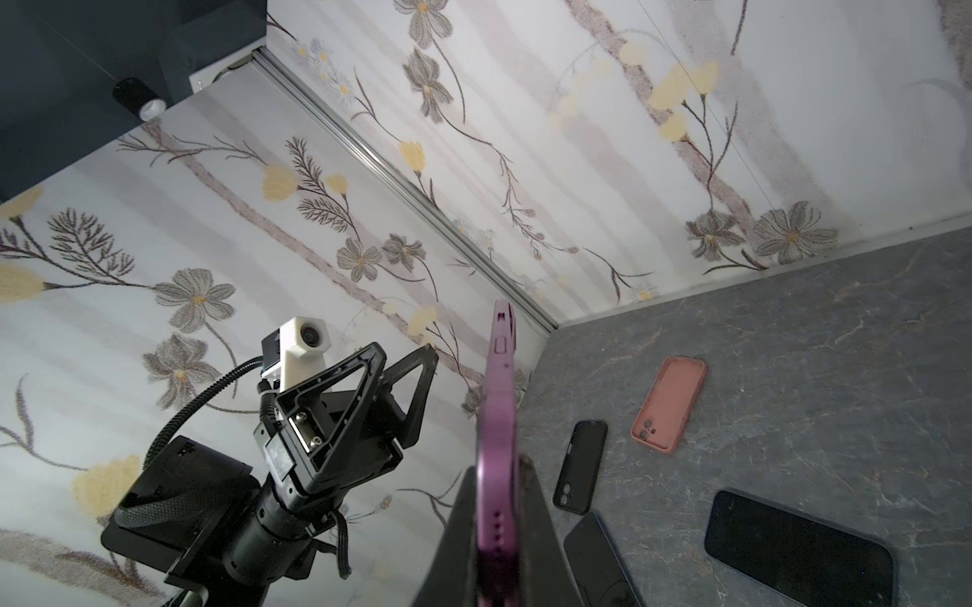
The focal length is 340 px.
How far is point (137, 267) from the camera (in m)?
0.585
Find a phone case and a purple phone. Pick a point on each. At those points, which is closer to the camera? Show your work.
Phone case: pixel (663, 416), depth ≈ 53.9 cm
Purple phone: pixel (497, 540), depth ≈ 6.6 cm
Compare the depths: 6.6 < 53.9
Closer to the camera: purple phone
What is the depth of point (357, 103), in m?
0.757
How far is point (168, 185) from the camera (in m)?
0.627
